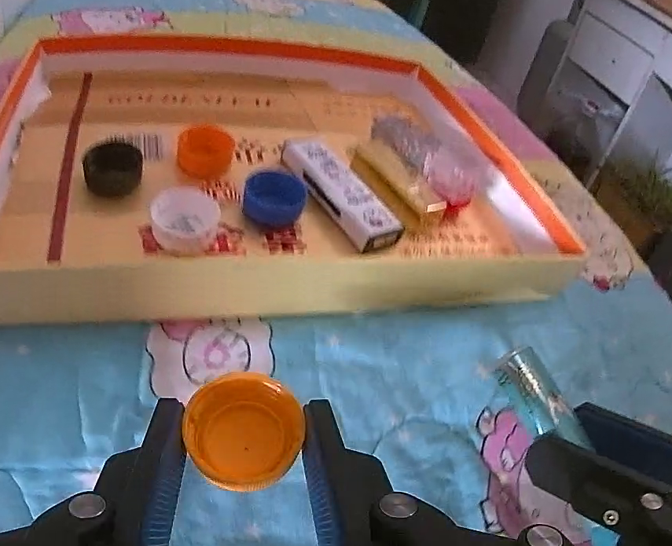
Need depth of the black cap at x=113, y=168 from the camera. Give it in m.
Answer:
I'd estimate 0.211 m.
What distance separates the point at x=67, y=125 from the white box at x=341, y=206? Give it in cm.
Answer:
About 16.3 cm apart.
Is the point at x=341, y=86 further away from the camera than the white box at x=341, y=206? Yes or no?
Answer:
Yes.
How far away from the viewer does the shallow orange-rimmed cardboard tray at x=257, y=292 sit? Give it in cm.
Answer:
Roughly 18.0 cm from the viewpoint.
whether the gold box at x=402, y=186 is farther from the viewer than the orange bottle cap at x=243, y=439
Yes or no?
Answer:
Yes.
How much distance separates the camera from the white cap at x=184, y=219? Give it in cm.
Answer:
Depth: 20.6 cm.
